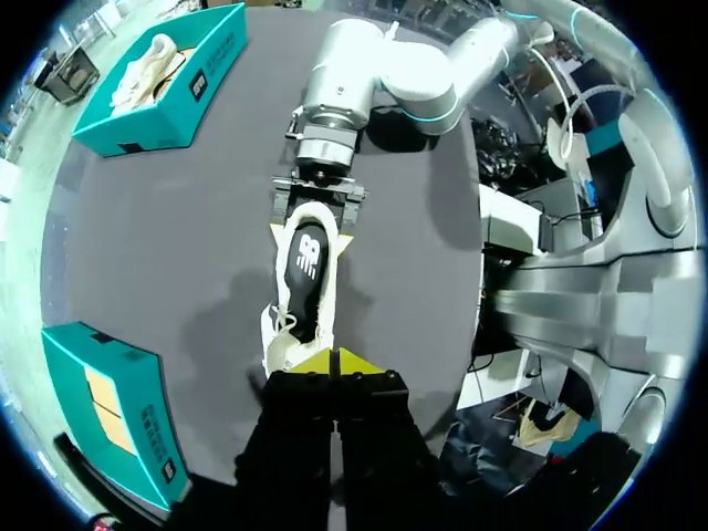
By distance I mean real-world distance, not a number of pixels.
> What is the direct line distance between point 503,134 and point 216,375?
The distance is about 2.076 m.
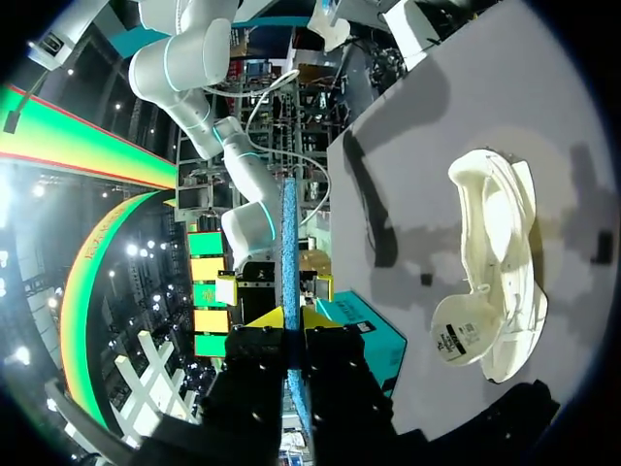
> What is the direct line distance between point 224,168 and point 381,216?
The distance is about 2.080 m.
